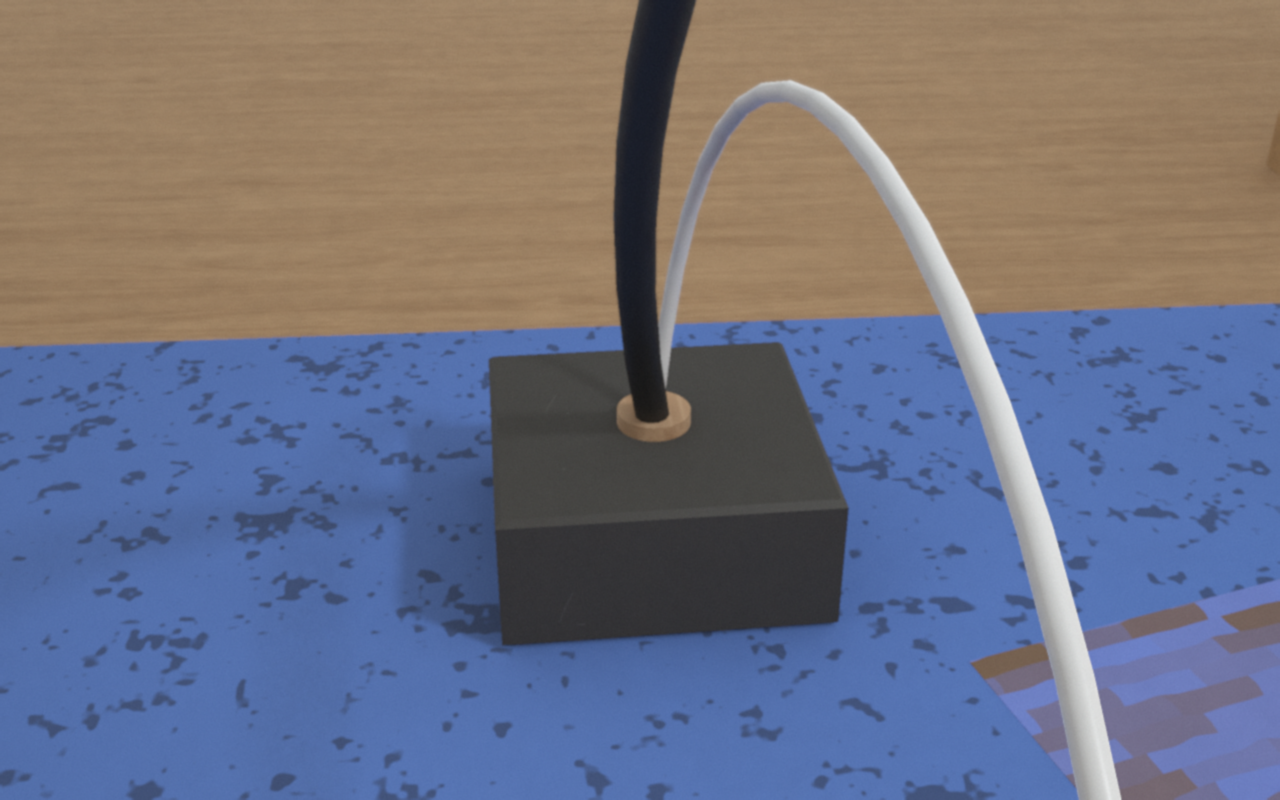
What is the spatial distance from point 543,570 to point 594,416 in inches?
2.49

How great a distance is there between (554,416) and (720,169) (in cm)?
277.7

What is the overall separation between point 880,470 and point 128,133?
319.3cm

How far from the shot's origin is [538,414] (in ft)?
1.56

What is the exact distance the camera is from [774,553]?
43.9 cm

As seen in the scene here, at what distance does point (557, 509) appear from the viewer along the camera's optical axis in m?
0.43

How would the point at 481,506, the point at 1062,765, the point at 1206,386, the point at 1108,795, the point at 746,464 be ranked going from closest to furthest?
the point at 1108,795 < the point at 1062,765 < the point at 746,464 < the point at 481,506 < the point at 1206,386

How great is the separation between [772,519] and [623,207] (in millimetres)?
119

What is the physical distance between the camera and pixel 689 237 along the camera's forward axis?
443mm

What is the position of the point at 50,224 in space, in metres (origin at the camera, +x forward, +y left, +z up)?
(2.935, 1.193, 0.355)

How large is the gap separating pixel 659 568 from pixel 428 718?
8.1cm

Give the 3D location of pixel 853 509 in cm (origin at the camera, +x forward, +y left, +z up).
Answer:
(51.2, -7.5, -3.9)

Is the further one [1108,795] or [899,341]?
[899,341]

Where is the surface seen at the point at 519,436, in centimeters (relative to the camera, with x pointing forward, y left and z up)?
(46.4, 3.9, -1.2)

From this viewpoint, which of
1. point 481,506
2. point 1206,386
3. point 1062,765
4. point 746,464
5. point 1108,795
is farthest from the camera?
point 1206,386

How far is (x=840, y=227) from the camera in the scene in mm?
2927

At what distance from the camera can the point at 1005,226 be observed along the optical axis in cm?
293.2

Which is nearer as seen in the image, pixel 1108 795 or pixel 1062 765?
pixel 1108 795

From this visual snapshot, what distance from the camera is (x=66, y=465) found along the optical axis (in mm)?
536

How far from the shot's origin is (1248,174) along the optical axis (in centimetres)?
317.4

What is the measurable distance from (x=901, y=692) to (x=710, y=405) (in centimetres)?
11.3

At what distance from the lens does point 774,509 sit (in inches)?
16.99
